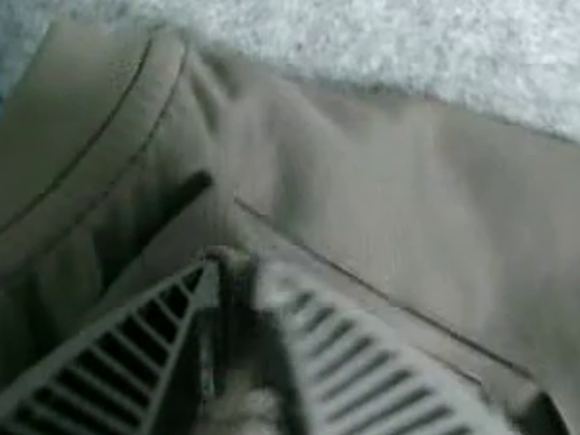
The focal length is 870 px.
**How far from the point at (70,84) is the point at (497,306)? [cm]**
9.8 cm

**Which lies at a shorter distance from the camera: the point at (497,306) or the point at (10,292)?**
The point at (10,292)

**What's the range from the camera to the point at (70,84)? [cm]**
14.8 cm

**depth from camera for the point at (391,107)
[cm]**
18.5 cm

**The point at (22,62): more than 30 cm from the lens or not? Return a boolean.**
False

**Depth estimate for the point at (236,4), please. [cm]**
19.0 cm

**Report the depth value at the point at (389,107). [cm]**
18.5 cm

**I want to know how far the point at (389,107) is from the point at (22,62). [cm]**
7.9 cm

